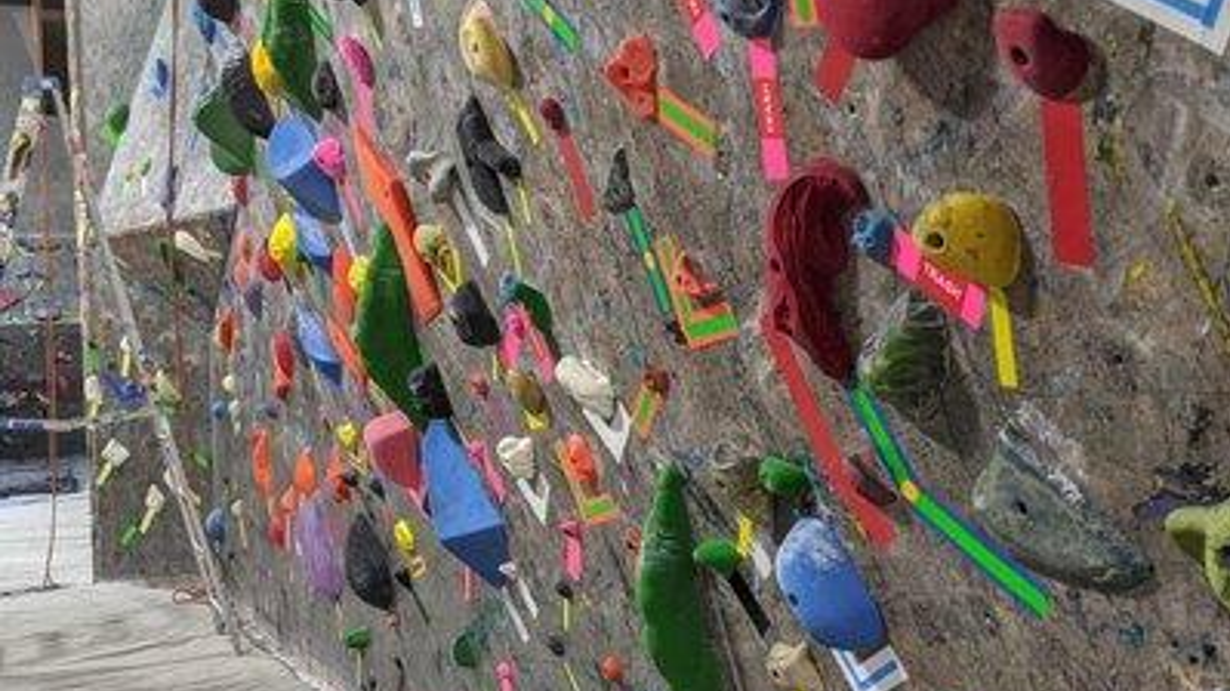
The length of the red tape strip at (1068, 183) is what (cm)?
18.9 cm
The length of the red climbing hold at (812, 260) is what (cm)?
27.5 cm
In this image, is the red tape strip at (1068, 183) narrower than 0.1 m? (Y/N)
Y
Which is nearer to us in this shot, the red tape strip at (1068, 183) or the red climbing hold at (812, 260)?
the red tape strip
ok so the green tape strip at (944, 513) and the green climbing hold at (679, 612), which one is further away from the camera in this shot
the green climbing hold
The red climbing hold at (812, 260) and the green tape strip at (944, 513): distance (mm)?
377 mm
